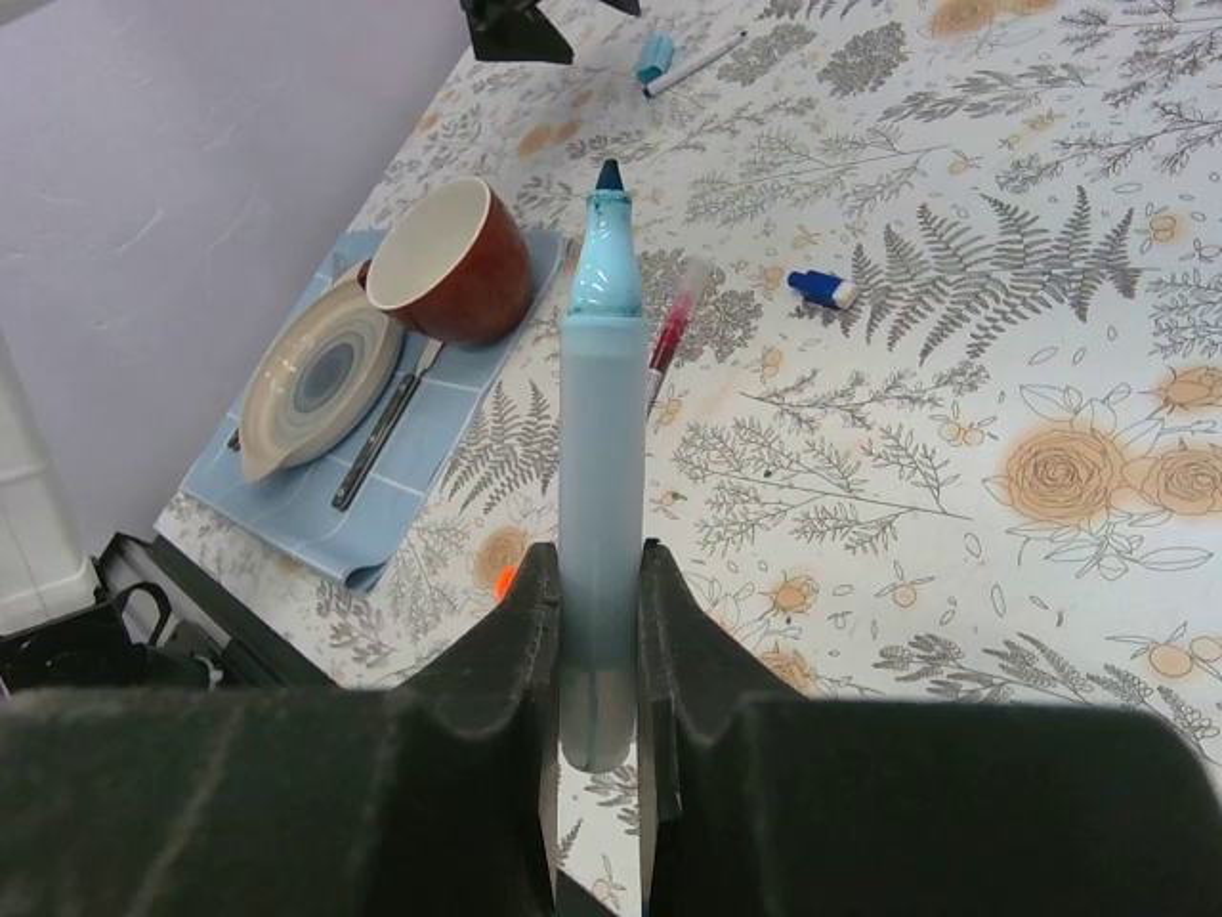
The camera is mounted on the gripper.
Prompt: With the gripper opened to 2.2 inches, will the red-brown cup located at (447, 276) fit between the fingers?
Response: No.

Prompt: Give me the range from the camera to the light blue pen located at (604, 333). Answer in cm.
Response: Somewhere near 11.5 centimeters.

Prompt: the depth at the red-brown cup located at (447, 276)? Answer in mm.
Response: Roughly 468 millimeters from the viewpoint.

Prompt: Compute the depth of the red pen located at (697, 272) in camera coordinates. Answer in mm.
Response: 454 millimeters, roughly.

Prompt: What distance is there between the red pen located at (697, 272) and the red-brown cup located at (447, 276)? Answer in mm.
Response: I'd say 155 millimeters.

